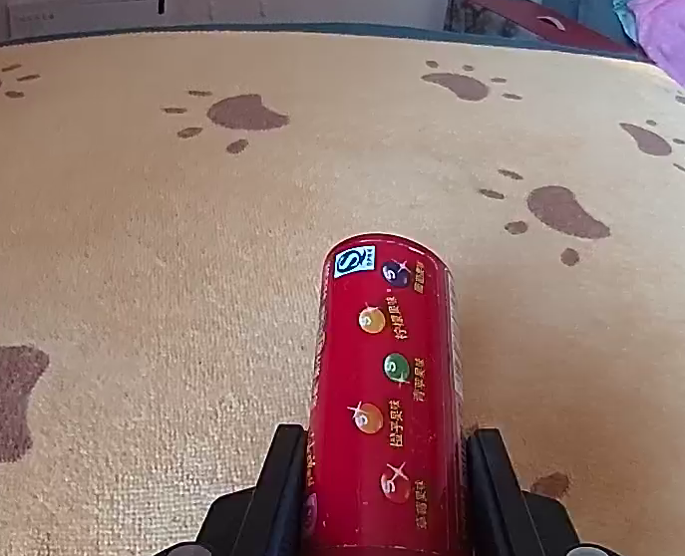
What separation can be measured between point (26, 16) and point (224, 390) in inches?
60.76

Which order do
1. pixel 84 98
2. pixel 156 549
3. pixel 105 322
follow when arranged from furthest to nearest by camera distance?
pixel 84 98, pixel 105 322, pixel 156 549

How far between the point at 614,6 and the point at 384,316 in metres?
1.69

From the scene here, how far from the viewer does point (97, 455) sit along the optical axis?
0.15m

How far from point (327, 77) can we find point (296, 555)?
31.1cm

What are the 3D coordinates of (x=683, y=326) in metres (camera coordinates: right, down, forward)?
(0.140, 0.020, 0.225)

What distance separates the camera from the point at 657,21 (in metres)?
1.33

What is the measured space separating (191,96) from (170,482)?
229 millimetres

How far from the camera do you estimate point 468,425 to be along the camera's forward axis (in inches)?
7.00

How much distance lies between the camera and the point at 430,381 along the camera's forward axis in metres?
0.11

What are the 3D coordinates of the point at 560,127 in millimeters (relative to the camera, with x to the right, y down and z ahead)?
(133, -94, 354)

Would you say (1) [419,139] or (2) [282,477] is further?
(1) [419,139]

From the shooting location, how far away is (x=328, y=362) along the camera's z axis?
0.12 meters

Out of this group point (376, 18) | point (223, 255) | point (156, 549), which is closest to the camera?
point (156, 549)

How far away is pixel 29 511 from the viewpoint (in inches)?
5.43

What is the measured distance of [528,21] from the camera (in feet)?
4.50

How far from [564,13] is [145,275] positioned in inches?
69.65

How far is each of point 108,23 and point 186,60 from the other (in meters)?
1.27

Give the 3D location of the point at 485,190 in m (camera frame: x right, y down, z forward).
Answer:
(0.066, -0.041, 0.281)

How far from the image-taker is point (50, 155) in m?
0.26

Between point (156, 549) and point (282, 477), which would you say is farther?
point (156, 549)

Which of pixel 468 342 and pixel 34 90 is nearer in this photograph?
pixel 468 342

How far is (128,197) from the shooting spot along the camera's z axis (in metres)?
0.24
